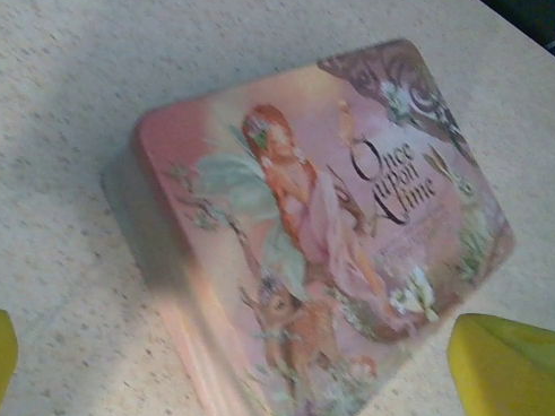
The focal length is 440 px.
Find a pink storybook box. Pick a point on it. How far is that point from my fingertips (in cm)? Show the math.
Where the fingertips would meet: at (230, 335), depth ≈ 9.3 cm
Pink storybook box: at (309, 213), depth ≈ 23.8 cm
Forward = object depth - fingertip depth = 23.8 - 9.3 = 14.5 cm
Right of the fingertips ≈ 4.4 cm
Down from the fingertips ≈ -1.3 cm
Distance = √(forward² + right² + down²) = √(14.5² + 4.4² + (-1.3)²) = 15.2 cm
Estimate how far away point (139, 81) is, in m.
0.311
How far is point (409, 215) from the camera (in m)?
0.277
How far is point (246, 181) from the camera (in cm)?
22.4
